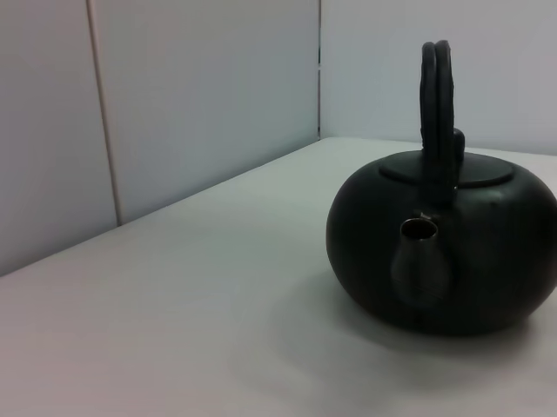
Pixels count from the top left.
Determine whether the teapot at (452,261) or the spot at (553,175) is closer to the camera. Answer in a sentence.
The teapot at (452,261) is nearer.
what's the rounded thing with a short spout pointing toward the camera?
It's a teapot or kettle with an overhead handle.
Give an estimate of the distance between the teapot at (452,261) and the spot at (496,35). Tell me briefly.
Estimated: 49.6 cm.
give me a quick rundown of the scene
A black teapot with an upright handle sits on a plain pale surface, on the right side of the view. Light-coloured panels with visible seams stand behind and to the left. The rest of the surface in view is empty.
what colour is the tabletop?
White or off-white.
